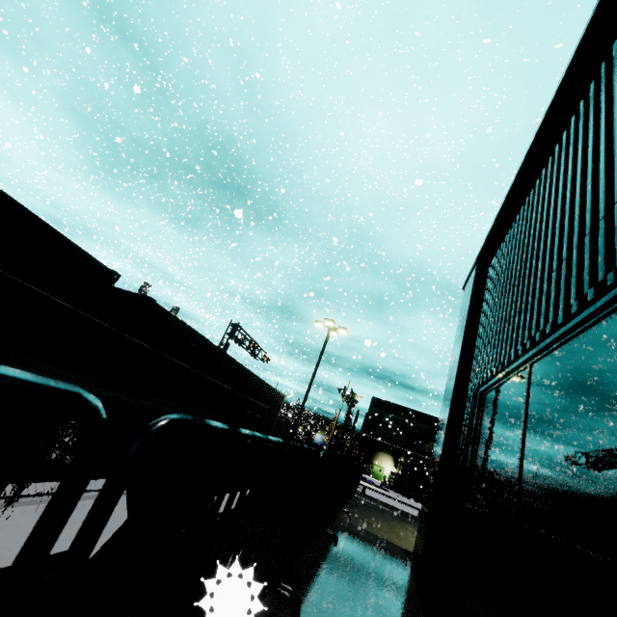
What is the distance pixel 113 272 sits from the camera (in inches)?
260

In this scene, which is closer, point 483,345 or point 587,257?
point 587,257

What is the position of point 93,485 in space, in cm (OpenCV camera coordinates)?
(-464, 381, 664)

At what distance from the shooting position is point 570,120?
11.0 ft

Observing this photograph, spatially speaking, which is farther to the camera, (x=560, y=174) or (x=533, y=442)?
(x=560, y=174)

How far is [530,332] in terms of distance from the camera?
2.94 meters

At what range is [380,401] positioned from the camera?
66.1 m

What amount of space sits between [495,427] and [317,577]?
8.26 feet

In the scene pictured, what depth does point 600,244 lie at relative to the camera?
211 centimetres

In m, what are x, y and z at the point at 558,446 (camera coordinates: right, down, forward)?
(1.81, 1.00, 2.23)

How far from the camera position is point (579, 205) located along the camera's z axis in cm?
258

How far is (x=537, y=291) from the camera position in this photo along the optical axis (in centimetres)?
304

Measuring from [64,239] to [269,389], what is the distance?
12.0 metres

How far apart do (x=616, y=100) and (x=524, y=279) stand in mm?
1700

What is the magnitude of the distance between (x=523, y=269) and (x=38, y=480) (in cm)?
452

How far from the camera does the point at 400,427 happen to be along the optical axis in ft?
207

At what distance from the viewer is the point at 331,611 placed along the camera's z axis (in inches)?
87.2

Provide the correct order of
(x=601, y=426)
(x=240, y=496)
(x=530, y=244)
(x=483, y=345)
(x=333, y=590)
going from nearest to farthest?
(x=240, y=496) → (x=601, y=426) → (x=333, y=590) → (x=530, y=244) → (x=483, y=345)

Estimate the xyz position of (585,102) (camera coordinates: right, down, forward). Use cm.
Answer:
(273, -203, 304)

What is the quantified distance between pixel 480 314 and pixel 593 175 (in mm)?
3230

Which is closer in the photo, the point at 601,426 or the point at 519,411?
the point at 601,426

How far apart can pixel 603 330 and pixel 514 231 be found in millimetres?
2997

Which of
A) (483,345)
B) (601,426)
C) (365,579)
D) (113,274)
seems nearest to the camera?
(601,426)
